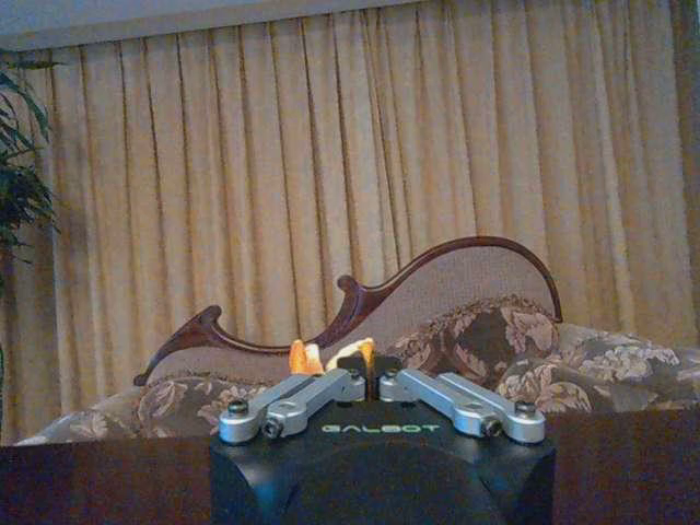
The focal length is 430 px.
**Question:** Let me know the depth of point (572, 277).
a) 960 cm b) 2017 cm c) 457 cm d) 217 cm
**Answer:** d

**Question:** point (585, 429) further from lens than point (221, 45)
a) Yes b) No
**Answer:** b

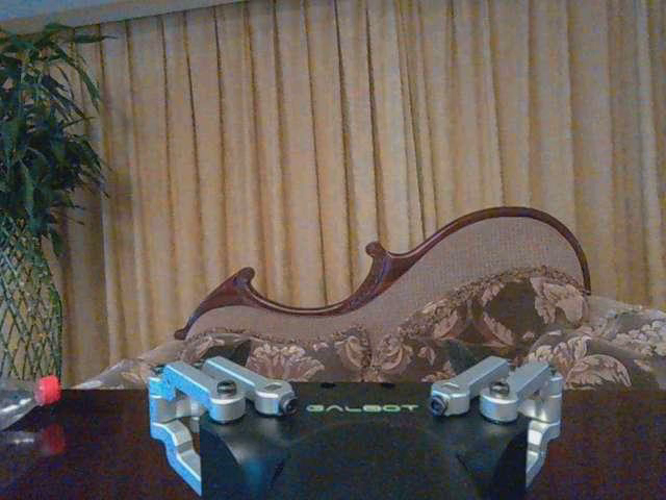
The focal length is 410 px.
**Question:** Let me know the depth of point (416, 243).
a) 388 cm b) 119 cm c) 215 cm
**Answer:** c

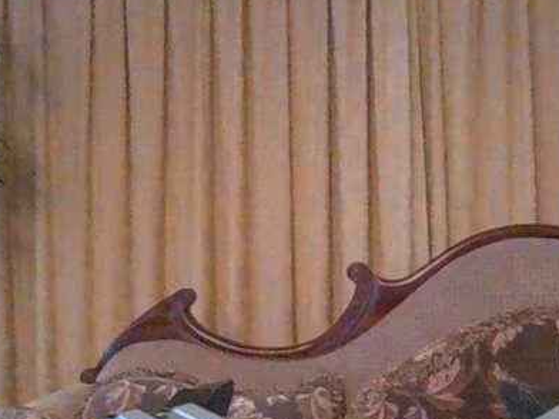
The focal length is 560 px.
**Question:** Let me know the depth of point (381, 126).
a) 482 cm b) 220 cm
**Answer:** b

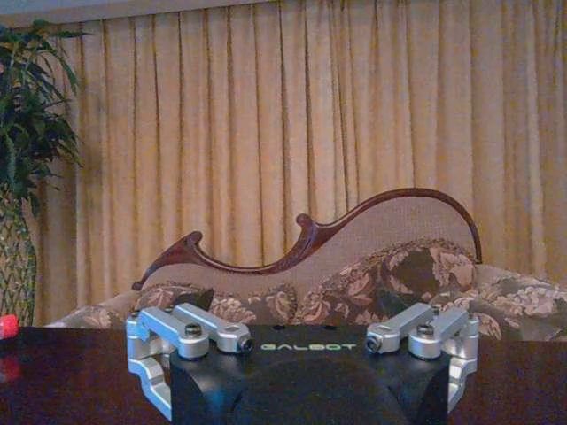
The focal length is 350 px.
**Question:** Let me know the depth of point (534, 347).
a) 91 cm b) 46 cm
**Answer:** b

